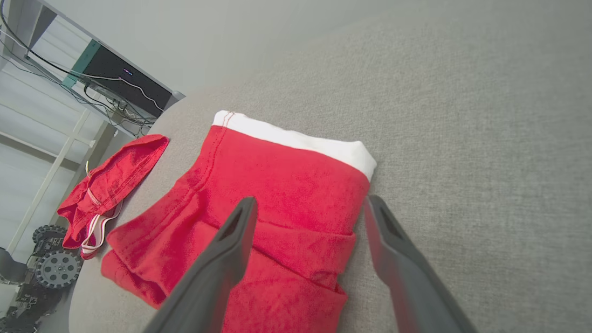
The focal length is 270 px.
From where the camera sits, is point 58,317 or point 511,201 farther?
point 58,317

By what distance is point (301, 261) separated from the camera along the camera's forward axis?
0.150 meters

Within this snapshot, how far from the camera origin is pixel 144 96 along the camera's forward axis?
1.426 metres

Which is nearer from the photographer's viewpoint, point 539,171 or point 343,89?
point 539,171

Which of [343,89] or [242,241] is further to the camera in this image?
[343,89]

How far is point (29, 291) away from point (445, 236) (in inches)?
69.23

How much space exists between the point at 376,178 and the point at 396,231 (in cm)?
10.4

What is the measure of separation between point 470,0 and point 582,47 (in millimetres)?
106

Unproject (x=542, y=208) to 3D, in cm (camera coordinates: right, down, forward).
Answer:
(12.2, 2.1, 12.5)

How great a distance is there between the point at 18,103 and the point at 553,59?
8.402 feet

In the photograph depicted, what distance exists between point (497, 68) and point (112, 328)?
45.9 cm

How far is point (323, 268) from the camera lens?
14.5 cm

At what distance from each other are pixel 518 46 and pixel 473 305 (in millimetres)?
176

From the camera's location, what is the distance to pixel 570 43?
15.5 centimetres

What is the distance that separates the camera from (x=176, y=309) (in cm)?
6.3

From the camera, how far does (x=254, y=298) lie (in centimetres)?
14.4

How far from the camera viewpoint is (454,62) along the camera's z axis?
0.201 m

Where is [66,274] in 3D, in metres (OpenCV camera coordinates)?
(-1.076, 0.508, 1.266)

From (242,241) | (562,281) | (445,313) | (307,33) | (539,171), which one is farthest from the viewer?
(307,33)

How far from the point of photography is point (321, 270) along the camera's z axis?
14.5 cm

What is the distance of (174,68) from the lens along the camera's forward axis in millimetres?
912

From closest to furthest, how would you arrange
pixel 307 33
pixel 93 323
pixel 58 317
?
pixel 93 323 < pixel 307 33 < pixel 58 317

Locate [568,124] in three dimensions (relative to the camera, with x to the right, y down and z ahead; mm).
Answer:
(149, -23, 135)
